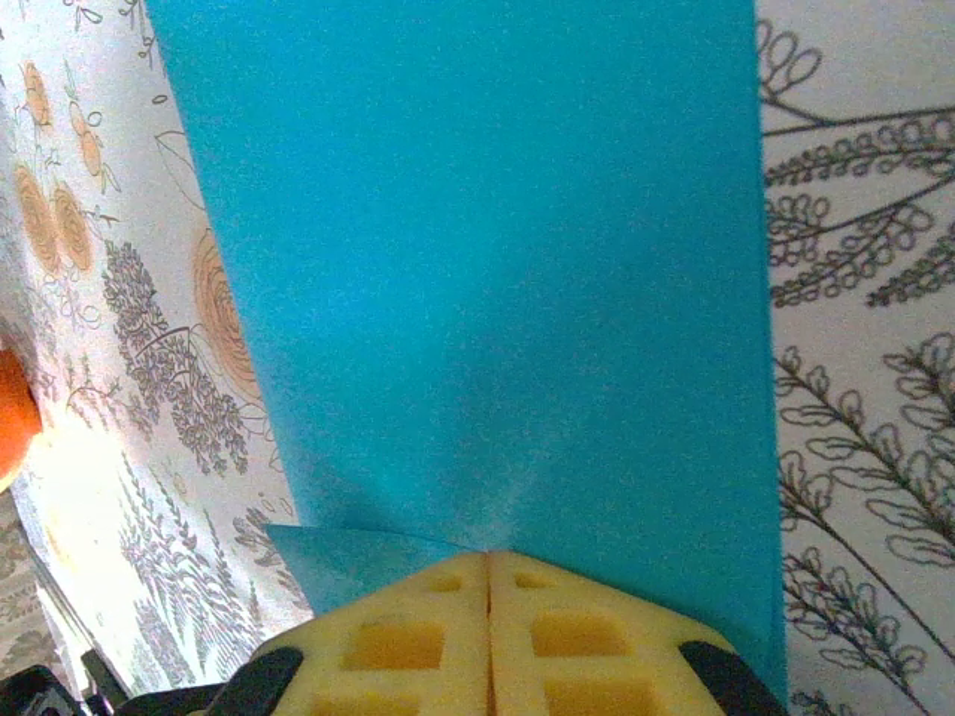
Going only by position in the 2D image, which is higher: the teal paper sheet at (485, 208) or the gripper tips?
the teal paper sheet at (485, 208)

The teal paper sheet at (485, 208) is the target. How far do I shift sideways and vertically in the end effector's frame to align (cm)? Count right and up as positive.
[-0.1, 5.8]

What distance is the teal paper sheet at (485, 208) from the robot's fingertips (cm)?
5.8

